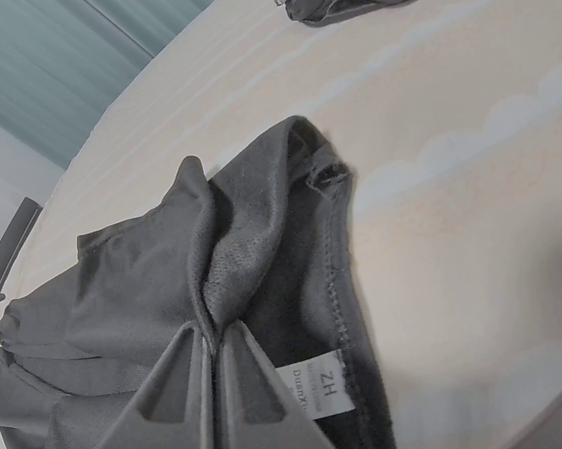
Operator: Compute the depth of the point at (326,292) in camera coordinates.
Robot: 9.3 cm
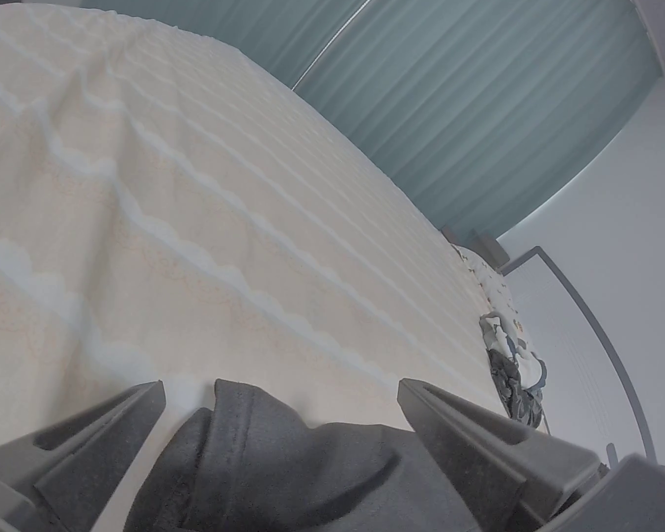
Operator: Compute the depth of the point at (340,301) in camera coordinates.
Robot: 24.1 cm
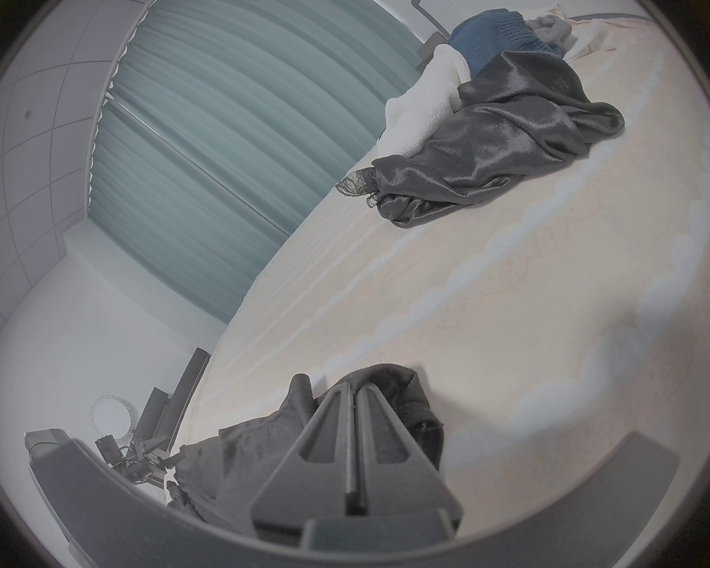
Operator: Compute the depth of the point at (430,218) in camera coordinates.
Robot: 16.6 cm
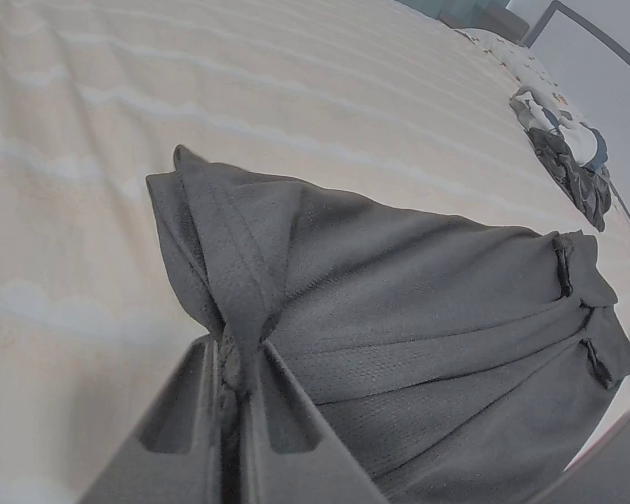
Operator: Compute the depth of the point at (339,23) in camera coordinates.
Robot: 41.6 cm
